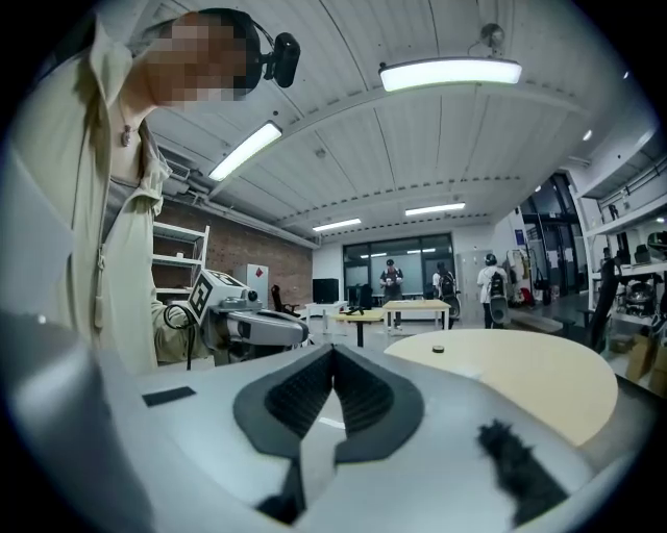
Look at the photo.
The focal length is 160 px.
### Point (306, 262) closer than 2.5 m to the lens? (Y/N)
N

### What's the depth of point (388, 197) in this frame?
about 2.78 m

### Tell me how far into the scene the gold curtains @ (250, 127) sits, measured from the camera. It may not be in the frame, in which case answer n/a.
n/a

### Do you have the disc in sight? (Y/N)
Y

